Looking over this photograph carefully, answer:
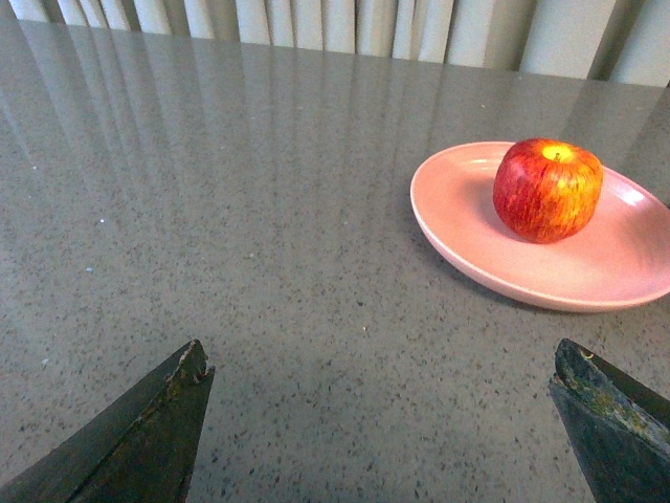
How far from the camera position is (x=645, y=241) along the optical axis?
11.95 inches

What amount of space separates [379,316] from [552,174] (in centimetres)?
14.5

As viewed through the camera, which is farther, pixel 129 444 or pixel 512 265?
pixel 512 265

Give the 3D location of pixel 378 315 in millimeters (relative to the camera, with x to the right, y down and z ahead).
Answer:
(27, 36, 260)

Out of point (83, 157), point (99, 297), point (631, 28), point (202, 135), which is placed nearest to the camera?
point (99, 297)

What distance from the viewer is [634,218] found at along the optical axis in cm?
32.2

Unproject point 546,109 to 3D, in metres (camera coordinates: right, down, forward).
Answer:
(0.268, -0.187, 0.524)

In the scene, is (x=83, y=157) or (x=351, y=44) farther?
(x=351, y=44)

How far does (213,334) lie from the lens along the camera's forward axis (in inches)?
9.68

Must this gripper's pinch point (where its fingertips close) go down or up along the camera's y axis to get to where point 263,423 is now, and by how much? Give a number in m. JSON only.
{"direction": "down", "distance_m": 0.061}

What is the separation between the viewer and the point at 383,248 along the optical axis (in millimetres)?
308

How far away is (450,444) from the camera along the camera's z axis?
0.20 meters

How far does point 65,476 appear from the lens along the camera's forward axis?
6.1cm

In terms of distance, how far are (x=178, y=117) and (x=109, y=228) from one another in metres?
0.20

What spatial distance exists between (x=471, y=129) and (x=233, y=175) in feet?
0.89

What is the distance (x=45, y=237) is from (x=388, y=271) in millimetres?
253

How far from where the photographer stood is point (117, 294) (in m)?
0.27

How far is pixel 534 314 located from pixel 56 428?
27.4 cm

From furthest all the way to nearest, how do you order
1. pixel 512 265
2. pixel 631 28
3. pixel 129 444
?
pixel 631 28 > pixel 512 265 > pixel 129 444

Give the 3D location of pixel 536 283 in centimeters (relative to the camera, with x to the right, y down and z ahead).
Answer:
(13.6, 1.8, 28.2)

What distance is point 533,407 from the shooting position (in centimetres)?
21.7

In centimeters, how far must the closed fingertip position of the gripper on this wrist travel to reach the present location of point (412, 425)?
12.7

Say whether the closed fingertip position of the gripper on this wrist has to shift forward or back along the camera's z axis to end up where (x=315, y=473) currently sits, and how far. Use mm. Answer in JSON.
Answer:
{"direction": "forward", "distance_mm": 88}

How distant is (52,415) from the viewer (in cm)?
20.6

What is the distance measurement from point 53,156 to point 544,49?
25.55 inches

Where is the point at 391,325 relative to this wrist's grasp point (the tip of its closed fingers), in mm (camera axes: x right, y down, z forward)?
(25, 20, 153)

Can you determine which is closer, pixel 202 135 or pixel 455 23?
pixel 202 135
